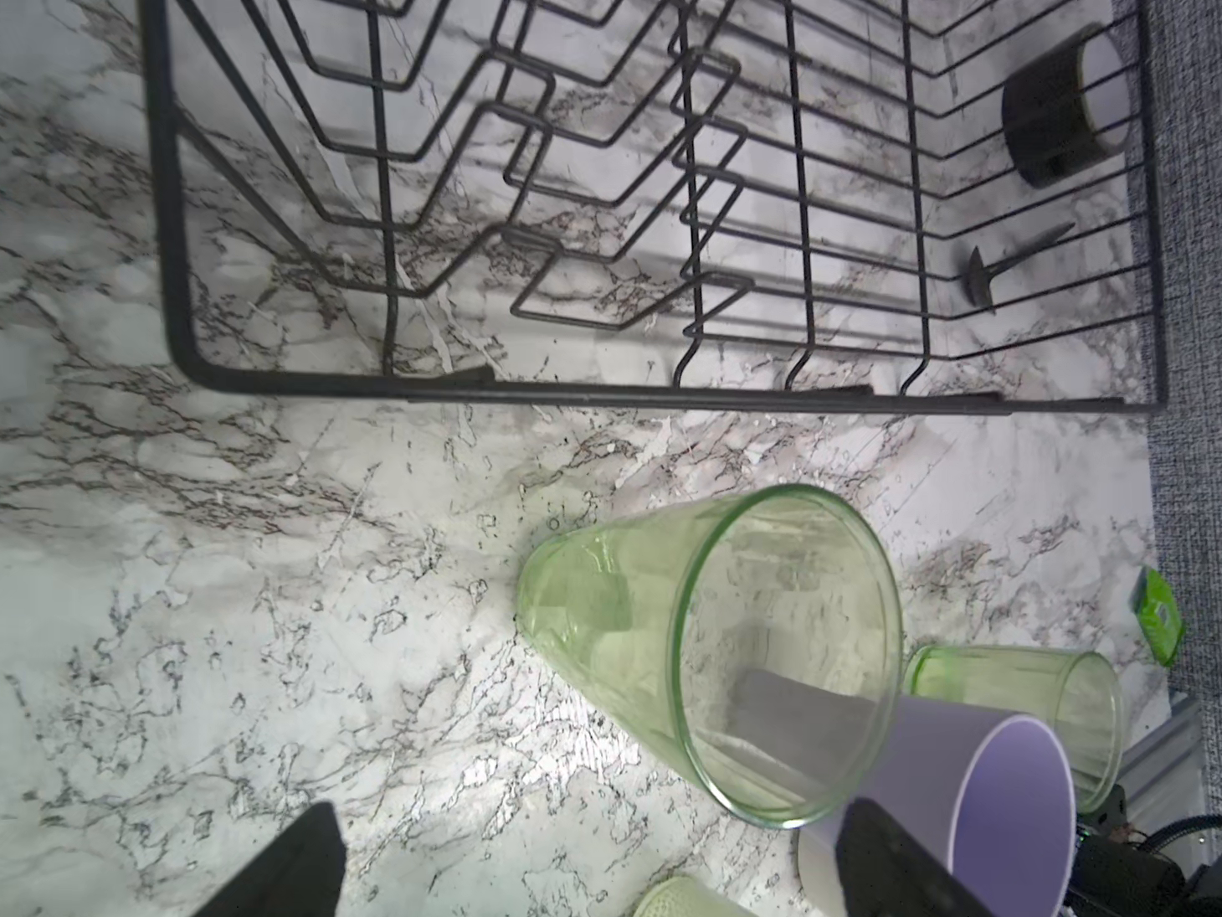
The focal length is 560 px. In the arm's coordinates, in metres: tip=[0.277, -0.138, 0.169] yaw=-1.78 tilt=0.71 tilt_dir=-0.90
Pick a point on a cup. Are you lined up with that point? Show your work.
Cup: pixel (1060, 685)
Where the gripper would land if it went straight down: (399, 665)
Gap right in the image ≈ 0.321 m
Gap up in the image ≈ -0.025 m
Image right, in the arm's axes = (cos(yaw), sin(yaw)) = (cos(-1.78), sin(-1.78)) = (-0.208, -0.978)
Image up, in the arm's axes = (-sin(yaw), cos(yaw)) = (0.978, -0.208)
Move = gap right × image right + gap up × image up = 0.321 × (-0.208, -0.978) + (-0.025) × (0.978, -0.208) = (-0.091, -0.309) m
New position = tip + move = (0.277, -0.138) + (-0.091, -0.309) = (0.186, -0.447) m
Length of the move = √((-0.091)² + (-0.309)²) = 0.322 m
Lined up (within 0.02 m)? 0.322 ≥ 0.02, so no
